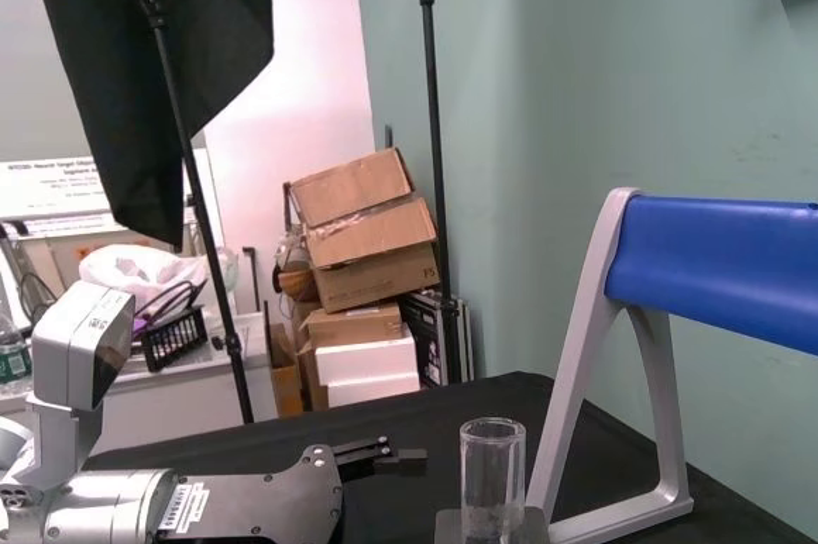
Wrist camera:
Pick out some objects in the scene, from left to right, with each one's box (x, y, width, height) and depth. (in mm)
- plastic water bottle: [0, 313, 32, 83], 1092 mm
- white plastic bag: [79, 244, 128, 65], 1352 mm
- black plastic basket: [141, 307, 66, 65], 1162 mm
- cardboard box: [268, 324, 35, 95], 2170 mm
- cardboard box: [291, 148, 122, 79], 1759 mm
- cardboard box: [306, 303, 97, 45], 1770 mm
- cardboard box: [307, 197, 129, 71], 1771 mm
- white box: [315, 326, 102, 59], 1739 mm
- cardboard box: [315, 244, 124, 69], 1837 mm
- white box: [327, 372, 93, 35], 1743 mm

